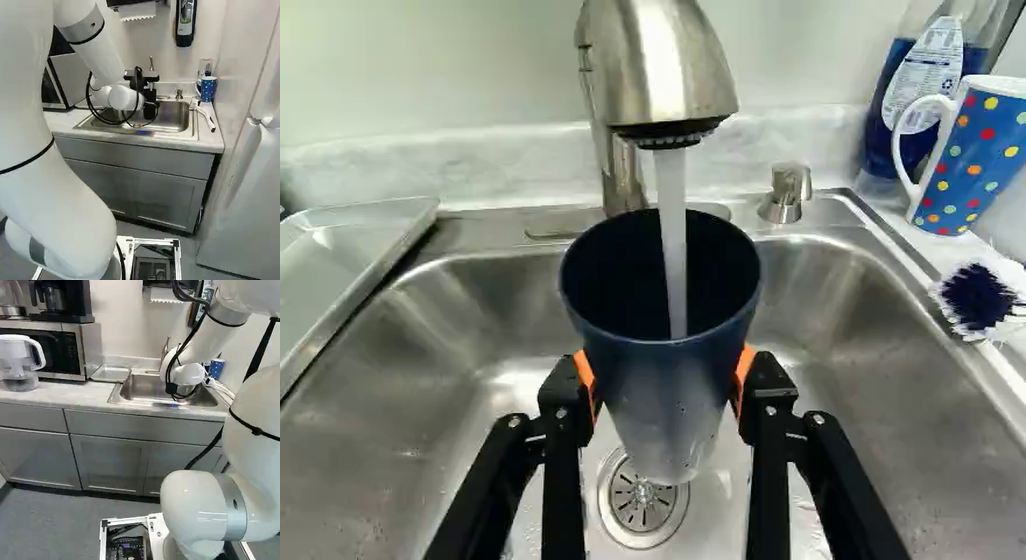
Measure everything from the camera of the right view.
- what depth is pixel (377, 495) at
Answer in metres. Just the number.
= 0.259
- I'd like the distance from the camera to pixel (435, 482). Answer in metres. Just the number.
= 0.321
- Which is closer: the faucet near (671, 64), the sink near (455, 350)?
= faucet
